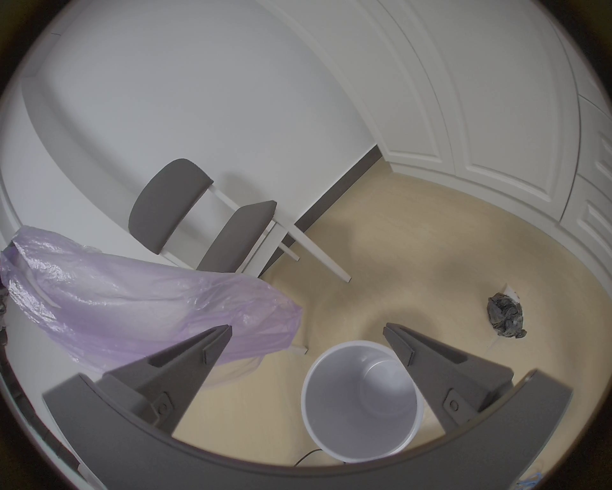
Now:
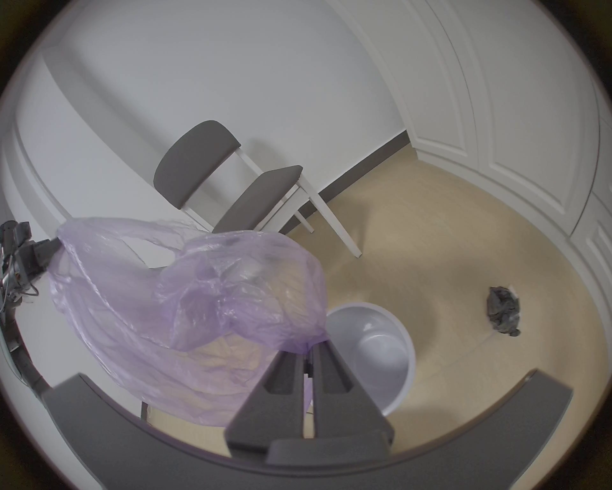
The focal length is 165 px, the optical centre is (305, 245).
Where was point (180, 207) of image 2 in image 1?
[158, 252]
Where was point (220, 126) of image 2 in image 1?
[190, 163]
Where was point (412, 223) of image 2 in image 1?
[397, 238]
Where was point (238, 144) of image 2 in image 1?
[211, 181]
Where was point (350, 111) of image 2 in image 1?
[319, 134]
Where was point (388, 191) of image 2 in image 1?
[367, 208]
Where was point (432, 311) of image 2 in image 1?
[432, 327]
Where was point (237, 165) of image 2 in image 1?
[212, 202]
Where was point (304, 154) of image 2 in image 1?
[279, 183]
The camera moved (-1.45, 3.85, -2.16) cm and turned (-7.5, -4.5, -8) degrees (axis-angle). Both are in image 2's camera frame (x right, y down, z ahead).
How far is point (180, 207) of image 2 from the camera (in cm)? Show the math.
Same point in image 1: (158, 252)
Lens distortion: too large to triangulate
Depth by eye ≈ 58.3 cm
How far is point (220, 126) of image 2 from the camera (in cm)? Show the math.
Same point in image 1: (190, 163)
Lens distortion: too large to triangulate
Depth by eye ≈ 54.5 cm
